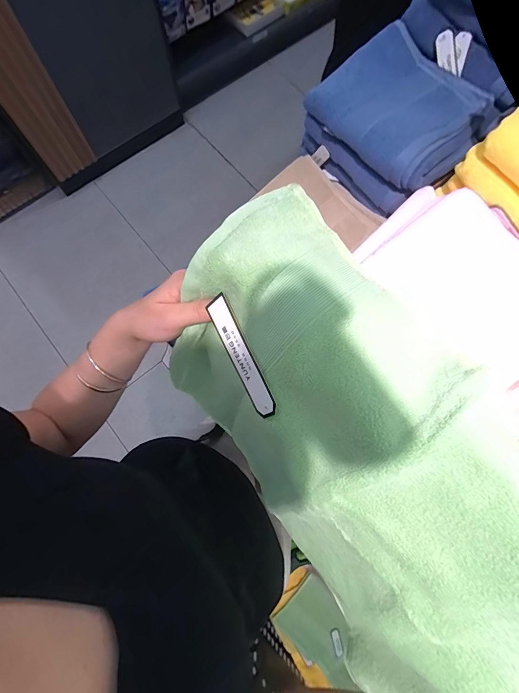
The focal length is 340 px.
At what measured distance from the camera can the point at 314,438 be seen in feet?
0.794

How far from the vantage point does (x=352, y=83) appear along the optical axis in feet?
1.518

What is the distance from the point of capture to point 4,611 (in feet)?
0.576

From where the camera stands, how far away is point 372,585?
26.4cm

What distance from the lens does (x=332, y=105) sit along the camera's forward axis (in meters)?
0.450

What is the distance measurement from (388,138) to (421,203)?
3.62 inches

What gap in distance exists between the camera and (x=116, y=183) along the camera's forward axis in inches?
70.37

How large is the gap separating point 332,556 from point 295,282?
0.807 feet

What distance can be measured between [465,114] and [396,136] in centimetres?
13.9

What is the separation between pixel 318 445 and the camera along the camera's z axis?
241 millimetres

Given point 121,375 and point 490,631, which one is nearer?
point 490,631

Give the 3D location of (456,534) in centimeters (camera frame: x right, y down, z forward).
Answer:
(11.7, 11.2, 20.3)

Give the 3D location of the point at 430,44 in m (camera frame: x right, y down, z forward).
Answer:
(0.244, -0.430, 0.487)

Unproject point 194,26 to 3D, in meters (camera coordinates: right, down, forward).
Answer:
(-0.310, -1.532, 1.634)

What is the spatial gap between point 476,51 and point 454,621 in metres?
0.654

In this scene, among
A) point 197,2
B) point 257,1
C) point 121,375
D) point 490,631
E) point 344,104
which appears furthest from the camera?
point 257,1

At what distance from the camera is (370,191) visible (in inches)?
19.59

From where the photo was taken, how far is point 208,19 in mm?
1659

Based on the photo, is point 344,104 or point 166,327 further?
point 344,104

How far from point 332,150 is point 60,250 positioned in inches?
73.73

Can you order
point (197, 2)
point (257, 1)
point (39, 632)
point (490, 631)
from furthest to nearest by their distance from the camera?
point (257, 1) > point (197, 2) > point (490, 631) > point (39, 632)

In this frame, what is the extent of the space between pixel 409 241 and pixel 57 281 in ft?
6.893

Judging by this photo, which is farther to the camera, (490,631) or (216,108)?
(216,108)
